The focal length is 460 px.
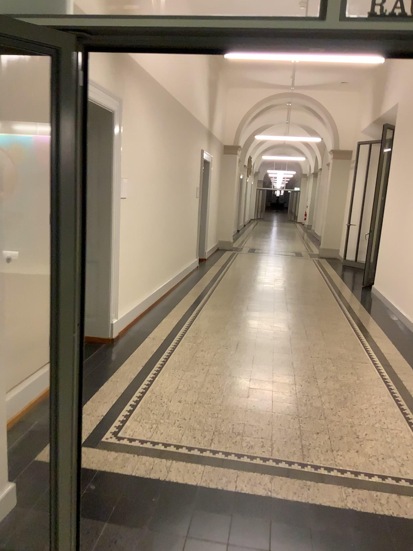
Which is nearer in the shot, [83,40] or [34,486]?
[83,40]

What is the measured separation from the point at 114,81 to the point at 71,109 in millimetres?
3159

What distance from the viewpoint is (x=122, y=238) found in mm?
4793

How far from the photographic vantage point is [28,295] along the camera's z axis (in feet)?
5.07

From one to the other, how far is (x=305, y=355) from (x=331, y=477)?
208cm

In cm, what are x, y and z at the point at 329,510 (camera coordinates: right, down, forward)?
(66, 128, 243)

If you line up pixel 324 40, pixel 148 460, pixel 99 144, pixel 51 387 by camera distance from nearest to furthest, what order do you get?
pixel 324 40
pixel 51 387
pixel 148 460
pixel 99 144

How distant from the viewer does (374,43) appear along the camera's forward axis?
1422mm

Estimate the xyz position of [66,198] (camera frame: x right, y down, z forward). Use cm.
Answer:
(-49, -25, 160)

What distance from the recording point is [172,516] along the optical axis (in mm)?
2309

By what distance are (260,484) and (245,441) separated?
0.46 meters

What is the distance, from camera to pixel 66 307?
64.8 inches

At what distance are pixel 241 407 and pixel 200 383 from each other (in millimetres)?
511

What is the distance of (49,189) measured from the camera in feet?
4.93

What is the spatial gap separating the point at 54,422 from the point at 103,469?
3.95ft

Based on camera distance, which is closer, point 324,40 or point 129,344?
point 324,40

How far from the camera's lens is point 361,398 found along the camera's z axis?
3.83m

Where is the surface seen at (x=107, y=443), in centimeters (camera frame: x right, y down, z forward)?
(-63, 111, 292)

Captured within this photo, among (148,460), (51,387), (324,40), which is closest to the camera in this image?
(324,40)

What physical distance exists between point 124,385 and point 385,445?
79.6 inches

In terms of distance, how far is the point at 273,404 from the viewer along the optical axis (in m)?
3.63

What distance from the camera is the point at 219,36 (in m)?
1.46

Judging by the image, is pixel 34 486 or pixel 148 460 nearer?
pixel 34 486
